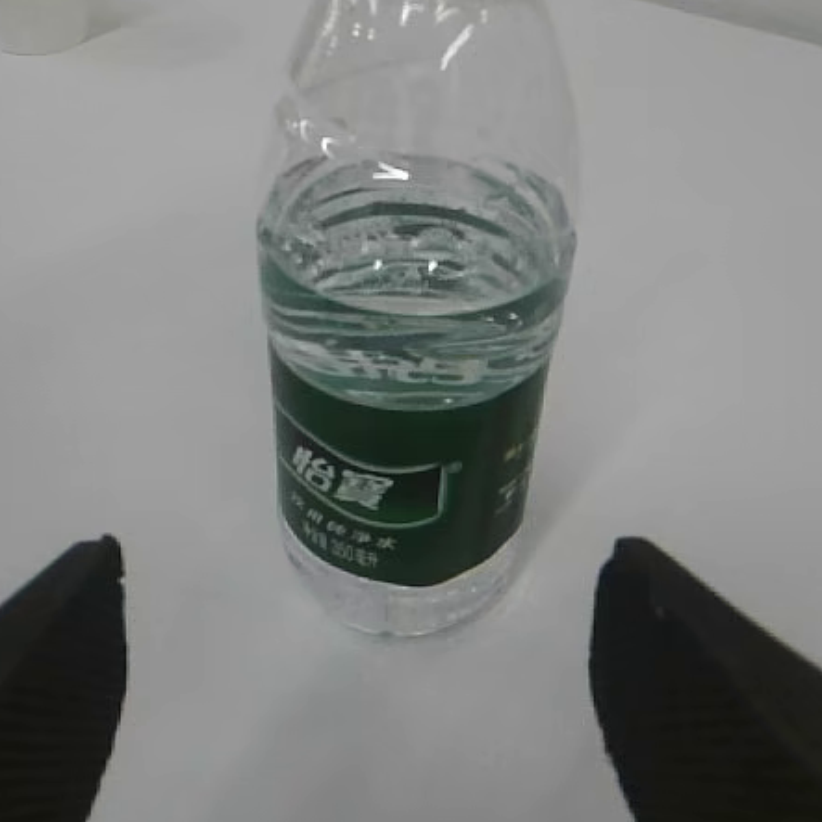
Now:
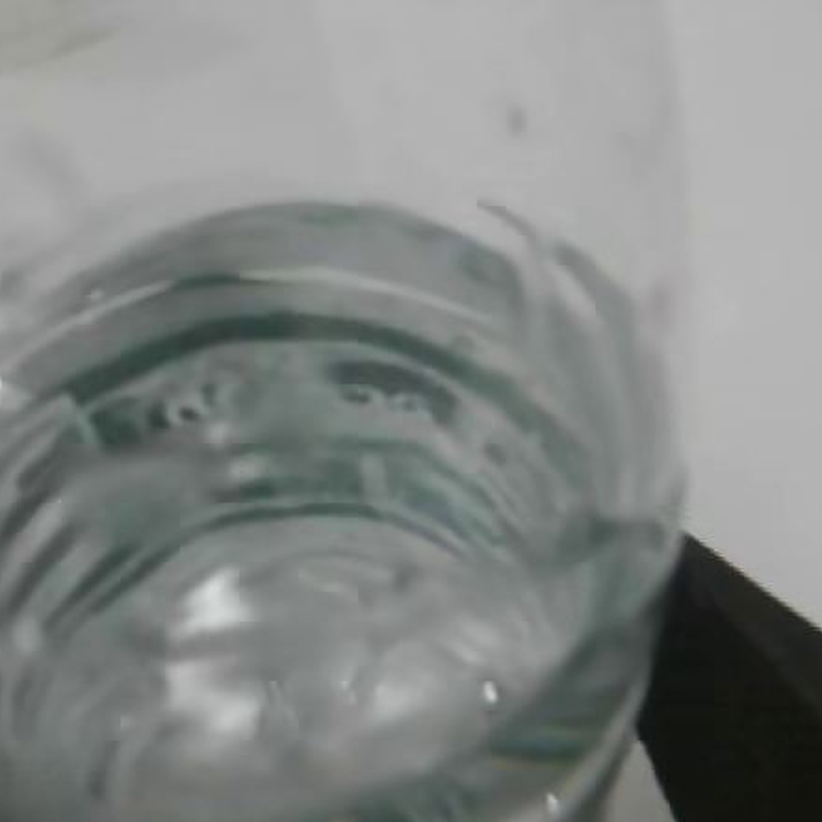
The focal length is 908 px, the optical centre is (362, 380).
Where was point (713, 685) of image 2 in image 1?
on the gripper
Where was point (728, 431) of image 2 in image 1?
[597, 308]
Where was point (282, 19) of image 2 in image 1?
[262, 15]
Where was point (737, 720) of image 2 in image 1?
on the gripper
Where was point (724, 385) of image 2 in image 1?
[596, 282]
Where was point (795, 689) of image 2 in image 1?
on the gripper
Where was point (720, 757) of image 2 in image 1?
on the gripper
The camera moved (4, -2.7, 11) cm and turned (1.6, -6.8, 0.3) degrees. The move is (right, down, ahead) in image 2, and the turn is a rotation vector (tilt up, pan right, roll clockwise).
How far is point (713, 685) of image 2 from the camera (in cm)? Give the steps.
Same point in image 1: it moves with the camera, so can't triangulate
Estimated depth ≈ 9.7 cm
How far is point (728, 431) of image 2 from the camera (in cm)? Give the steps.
Same point in image 1: (597, 308)
Lens distortion: small
Without the rotation = (597, 308) rotated by (-1.6, 6.8, -0.3) degrees = (715, 330)
Disparity in y = 330 - 431 = -101 px
Pixels from centre = 330 - 380 = -50 px
Depth = (focal length · move down - pixels from centre · move ahead) / disparity = (908 · (-2.7) - (-50) · 11) / (-101) = (-2451.6 - (-550)) / (-101) = -1901.6 / (-101) = 18.8 cm
